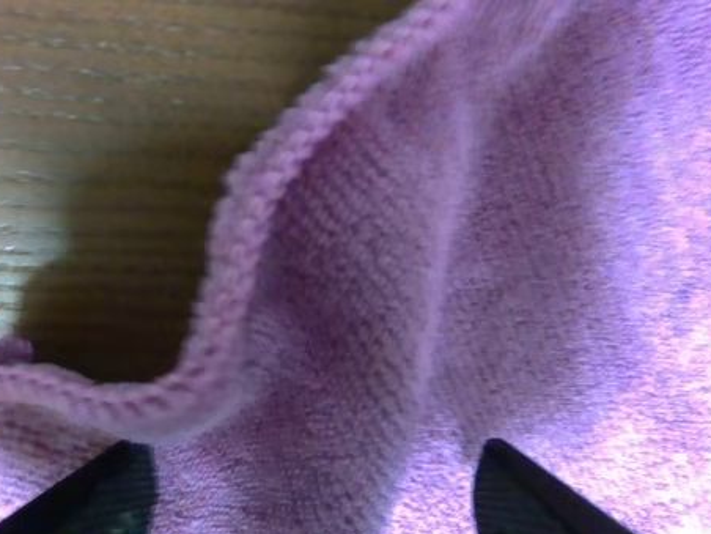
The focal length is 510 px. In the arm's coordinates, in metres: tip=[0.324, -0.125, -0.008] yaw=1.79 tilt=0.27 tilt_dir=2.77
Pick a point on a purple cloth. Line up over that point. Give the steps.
Purple cloth: pixel (510, 244)
Spot straight below the gripper: (304, 464)
Error right in the image ≈ 0.036 m
Error up in the image ≈ 0.041 m
Image right, in the arm's axes = (cos(yaw), sin(yaw)) = (cos(1.79), sin(1.79)) = (-0.217, 0.976)
Image up, in the arm's axes = (-sin(yaw), cos(yaw)) = (-0.976, -0.217)
Move = error right · image right + error up · image up = 0.036 · (-0.217, 0.976) + 0.041 · (-0.976, -0.217) = (-0.048, 0.026) m
Goal = tip + move = (0.324, -0.125) + (-0.048, 0.026) = (0.276, -0.099) m
Length of the move = √((-0.048)² + 0.026²) = 0.055 m
Lined up before moving (within 0.02 m)? 0.055 ≥ 0.02, so no
